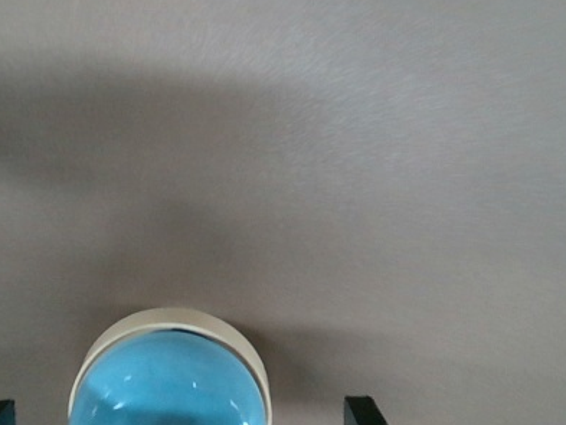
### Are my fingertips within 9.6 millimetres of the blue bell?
Nope

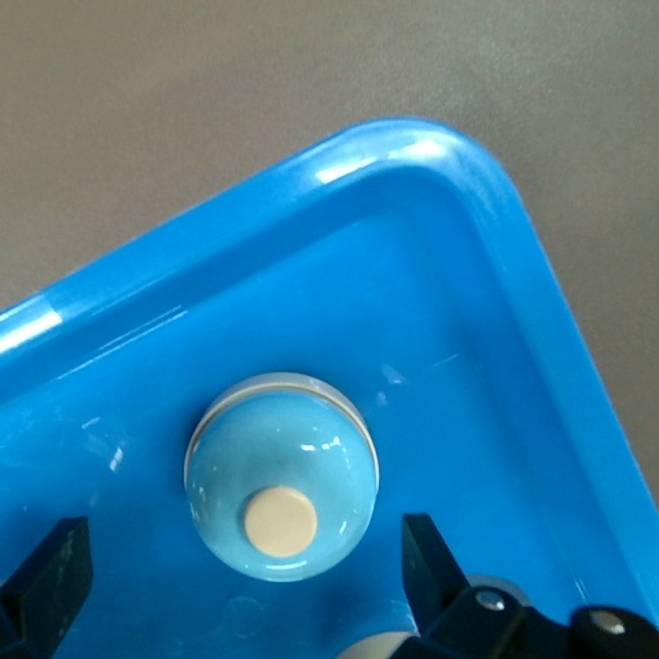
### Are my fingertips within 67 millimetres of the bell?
Yep

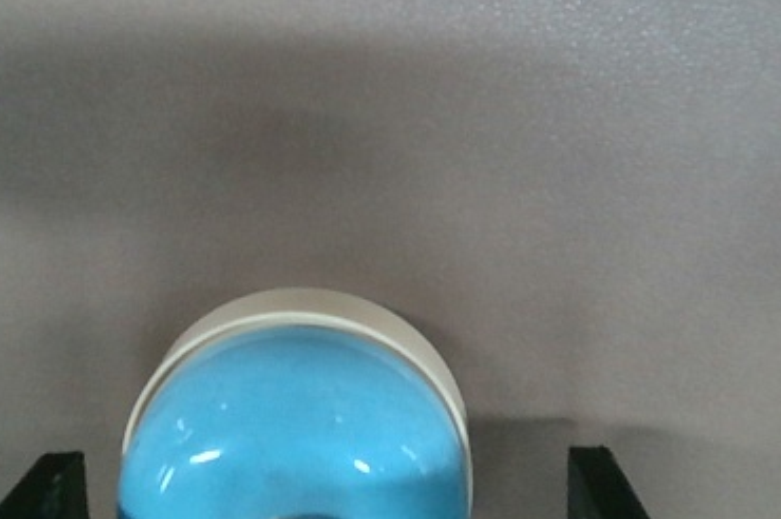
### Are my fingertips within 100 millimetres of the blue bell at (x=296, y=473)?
Yep

